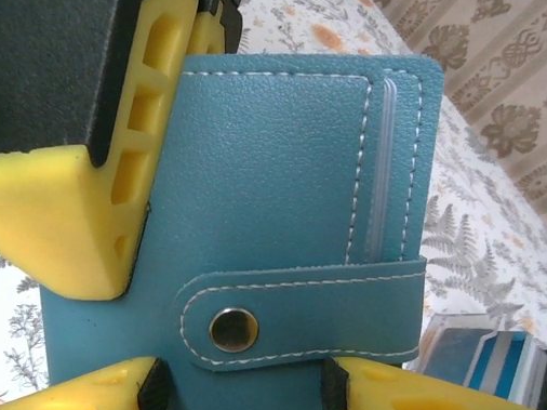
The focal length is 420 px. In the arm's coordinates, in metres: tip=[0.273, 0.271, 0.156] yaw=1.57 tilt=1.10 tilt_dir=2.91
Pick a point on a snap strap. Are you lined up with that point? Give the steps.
Snap strap: pixel (262, 317)
Going straight down, the gripper lands at: (245, 374)
Gap right in the picture ≈ -0.002 m
Gap up in the picture ≈ 0.008 m
Picture right, in the arm's axes = (cos(yaw), sin(yaw)) = (cos(1.57), sin(1.57)) = (0.001, 1.000)
Picture up, in the arm's axes = (-sin(yaw), cos(yaw)) = (-1.000, 0.001)
Move = gap right × picture right + gap up × picture up = -0.002 × (0.001, 1.000) + 0.008 × (-1.000, 0.001) = (-0.008, -0.002) m
New position = tip + move = (0.273, 0.271) + (-0.008, -0.002) = (0.265, 0.269) m
Distance to move = √((-0.008)² + (-0.002)²) = 0.008 m
Lined up (within 0.02 m)? 0.008 < 0.02, so yes
